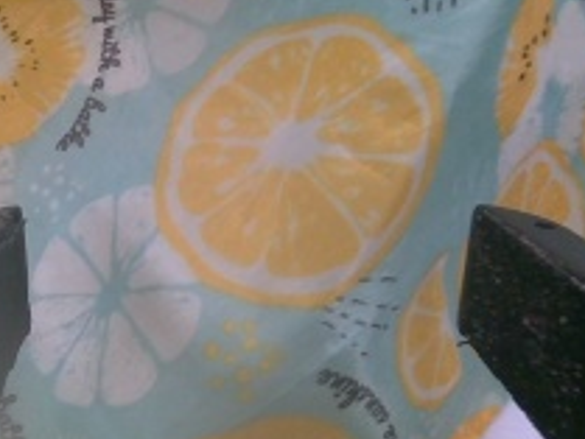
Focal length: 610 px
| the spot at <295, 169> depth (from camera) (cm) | 11.5 |
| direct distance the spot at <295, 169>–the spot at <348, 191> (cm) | 1.1 |
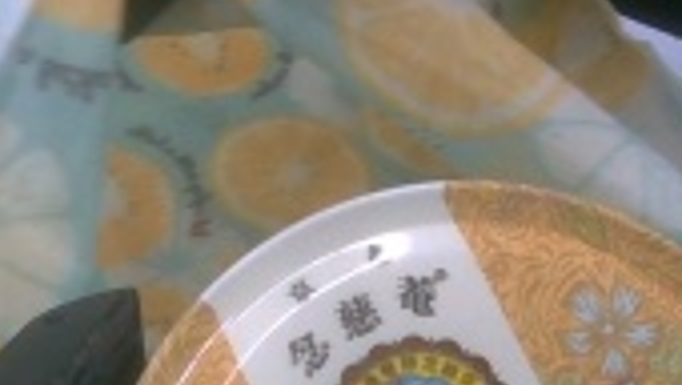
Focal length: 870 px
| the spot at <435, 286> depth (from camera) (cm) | 6.9 |
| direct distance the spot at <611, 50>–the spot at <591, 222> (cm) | 13.1 |
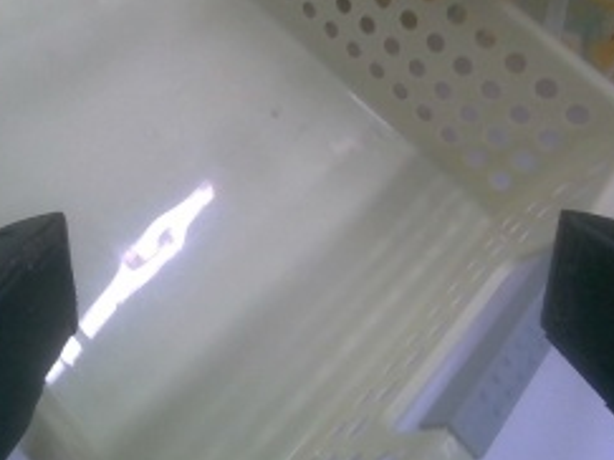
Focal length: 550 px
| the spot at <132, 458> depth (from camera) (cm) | 17.8 |
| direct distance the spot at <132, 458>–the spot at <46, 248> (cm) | 12.2 |
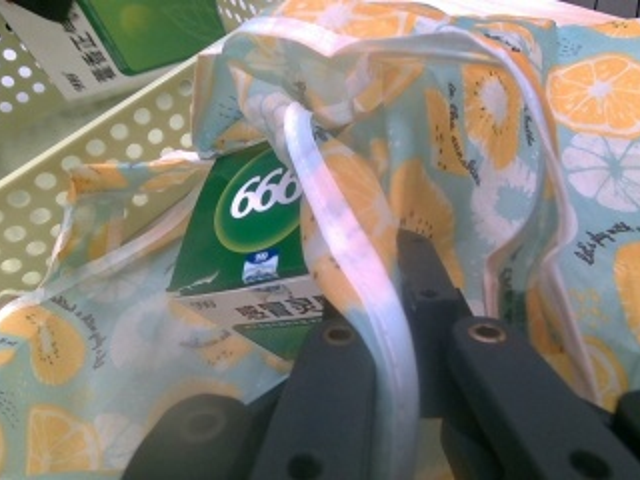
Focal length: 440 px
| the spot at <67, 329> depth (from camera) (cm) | 23.6 |
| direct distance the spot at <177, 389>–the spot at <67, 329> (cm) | 6.8 |
